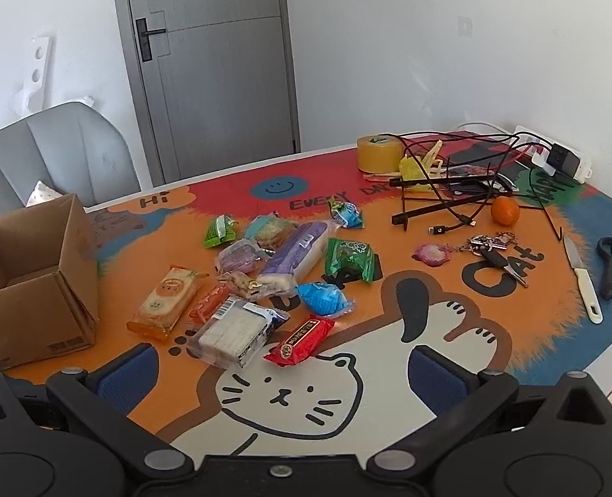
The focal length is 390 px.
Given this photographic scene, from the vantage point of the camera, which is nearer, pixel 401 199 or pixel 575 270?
pixel 575 270

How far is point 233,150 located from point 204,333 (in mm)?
1904

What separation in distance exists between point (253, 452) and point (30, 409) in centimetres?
22.4

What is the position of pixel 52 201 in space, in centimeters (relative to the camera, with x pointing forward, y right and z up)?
(43.3, -33.1, 6.3)

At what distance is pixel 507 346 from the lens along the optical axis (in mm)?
324

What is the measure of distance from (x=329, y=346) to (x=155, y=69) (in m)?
1.86

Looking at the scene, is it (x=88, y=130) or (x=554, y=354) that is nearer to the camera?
(x=554, y=354)

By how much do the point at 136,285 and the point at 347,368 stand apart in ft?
0.89

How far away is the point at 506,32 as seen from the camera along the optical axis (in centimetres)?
68.2

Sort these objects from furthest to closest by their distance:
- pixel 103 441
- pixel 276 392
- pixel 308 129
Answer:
pixel 308 129 > pixel 276 392 > pixel 103 441

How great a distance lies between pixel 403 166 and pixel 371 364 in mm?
364

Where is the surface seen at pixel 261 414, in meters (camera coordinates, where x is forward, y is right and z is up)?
(0.287, -0.033, -0.131)

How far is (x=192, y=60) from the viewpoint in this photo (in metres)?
1.77

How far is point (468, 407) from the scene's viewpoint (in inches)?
2.83

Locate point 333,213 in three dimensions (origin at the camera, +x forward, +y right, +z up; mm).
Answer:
(501, 36, 45)

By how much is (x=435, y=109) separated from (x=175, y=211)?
0.80 meters

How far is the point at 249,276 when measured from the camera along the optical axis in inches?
17.06

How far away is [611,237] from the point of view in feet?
1.44

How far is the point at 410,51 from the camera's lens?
1029 mm

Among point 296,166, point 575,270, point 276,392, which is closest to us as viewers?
point 276,392

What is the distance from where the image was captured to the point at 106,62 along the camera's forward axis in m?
1.59

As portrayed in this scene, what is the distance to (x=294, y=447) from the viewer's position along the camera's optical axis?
262mm

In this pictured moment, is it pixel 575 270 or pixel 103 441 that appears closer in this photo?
pixel 103 441
